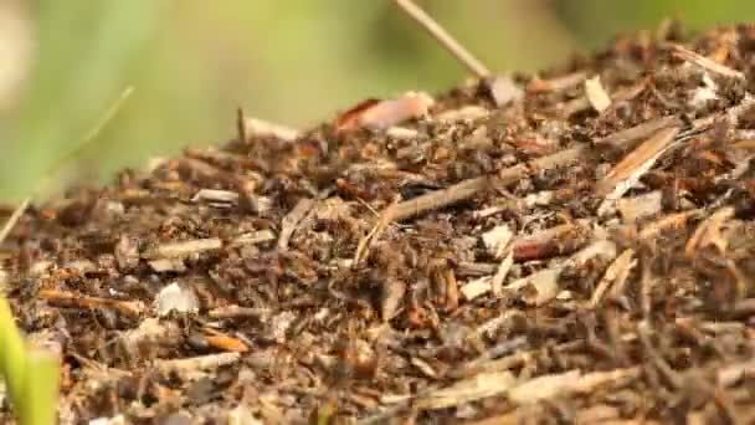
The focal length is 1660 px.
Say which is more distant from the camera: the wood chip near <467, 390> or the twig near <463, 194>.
The twig.

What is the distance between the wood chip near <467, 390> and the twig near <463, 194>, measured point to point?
2.8 inches.

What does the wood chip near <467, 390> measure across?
0.2 inches.

